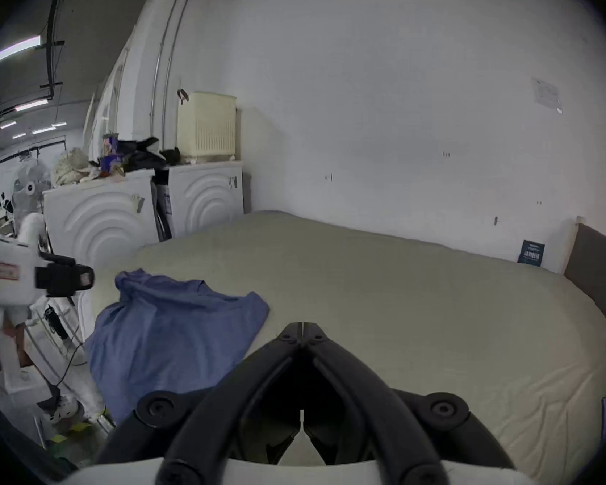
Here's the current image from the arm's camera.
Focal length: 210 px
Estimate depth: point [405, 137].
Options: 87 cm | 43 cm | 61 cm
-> 87 cm
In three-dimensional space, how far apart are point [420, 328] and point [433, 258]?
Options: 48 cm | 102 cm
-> 48 cm
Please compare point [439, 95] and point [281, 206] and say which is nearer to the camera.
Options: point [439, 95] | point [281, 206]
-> point [439, 95]
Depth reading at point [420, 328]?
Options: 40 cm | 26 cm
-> 40 cm
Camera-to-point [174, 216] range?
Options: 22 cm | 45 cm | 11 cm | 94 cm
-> 94 cm
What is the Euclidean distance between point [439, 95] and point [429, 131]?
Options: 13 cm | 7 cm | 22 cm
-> 22 cm
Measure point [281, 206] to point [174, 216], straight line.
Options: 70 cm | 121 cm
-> 70 cm
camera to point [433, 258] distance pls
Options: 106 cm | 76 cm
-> 76 cm
